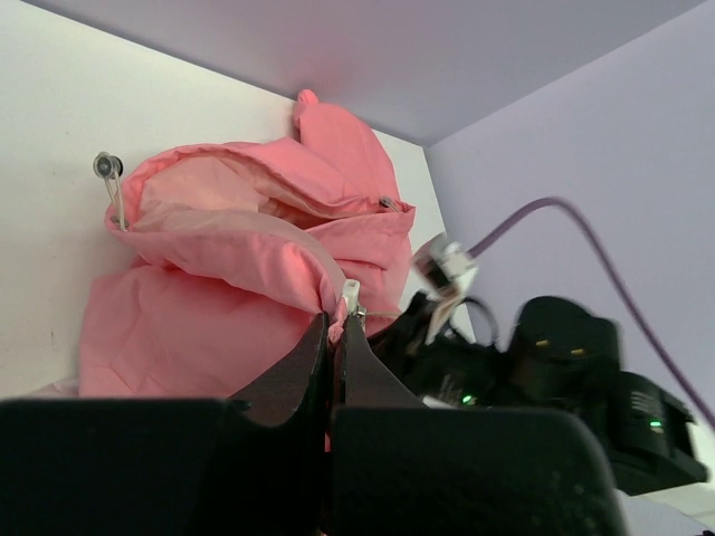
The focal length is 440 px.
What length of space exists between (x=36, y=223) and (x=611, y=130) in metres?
0.842

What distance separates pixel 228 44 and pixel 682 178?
2.338 ft

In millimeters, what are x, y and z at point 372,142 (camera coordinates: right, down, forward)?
(25, -194, 660)

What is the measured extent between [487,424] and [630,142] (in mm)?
875

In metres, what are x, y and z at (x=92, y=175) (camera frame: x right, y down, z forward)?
(-0.246, -0.088, 0.403)

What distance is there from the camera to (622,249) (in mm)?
755

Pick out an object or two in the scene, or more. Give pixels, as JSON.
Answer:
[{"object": "drawstring toggle", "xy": [106, 165]}]

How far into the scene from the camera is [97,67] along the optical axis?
0.436 m

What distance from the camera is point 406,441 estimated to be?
0.103 ft

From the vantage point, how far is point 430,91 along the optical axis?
74.2cm

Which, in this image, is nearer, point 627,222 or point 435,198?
point 627,222

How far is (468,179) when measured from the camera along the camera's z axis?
3.048 ft

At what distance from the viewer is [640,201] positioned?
734 millimetres

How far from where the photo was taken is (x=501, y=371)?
291mm

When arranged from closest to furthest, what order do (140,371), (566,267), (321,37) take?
(140,371), (321,37), (566,267)

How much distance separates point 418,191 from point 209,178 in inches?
22.34

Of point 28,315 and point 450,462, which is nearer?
point 450,462

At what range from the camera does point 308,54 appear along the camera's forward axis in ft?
1.870
